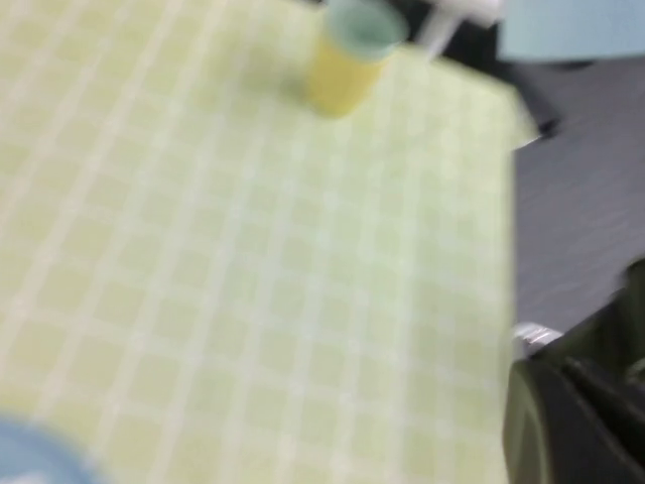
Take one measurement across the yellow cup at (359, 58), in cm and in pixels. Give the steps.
Physical span: about 7.1 cm
Opposite edges: (316, 45), (383, 66)
Span in the image = sqrt((383 - 316)^2 + (66 - 45)^2) = 70 px
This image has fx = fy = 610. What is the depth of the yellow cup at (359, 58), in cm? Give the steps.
Depth = focal length * physical span / span in the image = 610 * 7.1 / 70 = 61.9 cm
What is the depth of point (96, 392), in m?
0.421
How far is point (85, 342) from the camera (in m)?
0.439
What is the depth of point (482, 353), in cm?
54.4
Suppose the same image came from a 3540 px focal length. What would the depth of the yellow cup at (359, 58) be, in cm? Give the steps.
Depth = focal length * physical span / span in the image = 3540 * 7.1 / 70 = 359.1 cm
